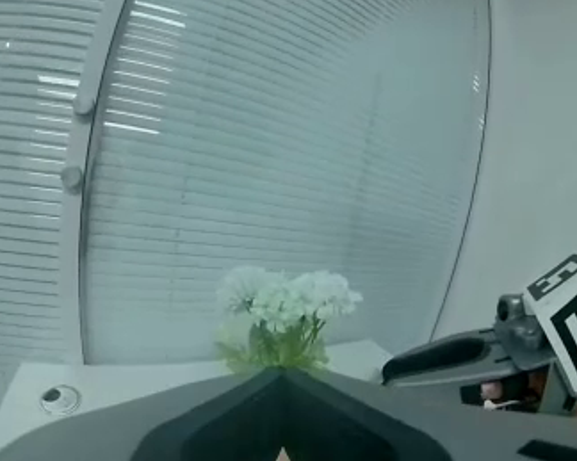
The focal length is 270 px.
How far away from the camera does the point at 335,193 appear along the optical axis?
1.893 feet

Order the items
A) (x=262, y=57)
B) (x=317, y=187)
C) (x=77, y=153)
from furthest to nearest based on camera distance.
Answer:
(x=317, y=187)
(x=262, y=57)
(x=77, y=153)

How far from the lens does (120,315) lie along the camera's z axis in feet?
1.365

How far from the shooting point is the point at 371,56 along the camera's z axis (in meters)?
0.550

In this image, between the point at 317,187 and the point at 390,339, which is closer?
the point at 317,187

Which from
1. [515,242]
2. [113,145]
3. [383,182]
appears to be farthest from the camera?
[515,242]

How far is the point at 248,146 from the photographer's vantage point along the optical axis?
18.45 inches

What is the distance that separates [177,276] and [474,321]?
38.65 inches

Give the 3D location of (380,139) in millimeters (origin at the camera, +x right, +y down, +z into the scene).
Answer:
(219, -217, 607)

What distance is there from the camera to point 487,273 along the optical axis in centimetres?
82.0

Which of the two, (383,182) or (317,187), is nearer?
(317,187)

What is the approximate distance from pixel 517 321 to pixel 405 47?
0.702 m

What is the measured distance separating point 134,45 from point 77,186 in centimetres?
24.0

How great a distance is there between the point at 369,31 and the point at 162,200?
58.8 centimetres

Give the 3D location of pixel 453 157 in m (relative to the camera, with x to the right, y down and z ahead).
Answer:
(0.521, -0.233, 0.765)

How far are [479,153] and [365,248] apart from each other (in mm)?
627

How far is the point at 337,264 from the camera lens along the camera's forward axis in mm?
622

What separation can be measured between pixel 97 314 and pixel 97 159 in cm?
26.4

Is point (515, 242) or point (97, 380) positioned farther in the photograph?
point (515, 242)

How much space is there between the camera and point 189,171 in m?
0.430

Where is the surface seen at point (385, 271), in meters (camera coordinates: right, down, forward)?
(0.267, 0.112, 0.710)

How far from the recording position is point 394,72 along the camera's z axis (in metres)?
0.590

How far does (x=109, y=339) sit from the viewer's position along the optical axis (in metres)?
0.411
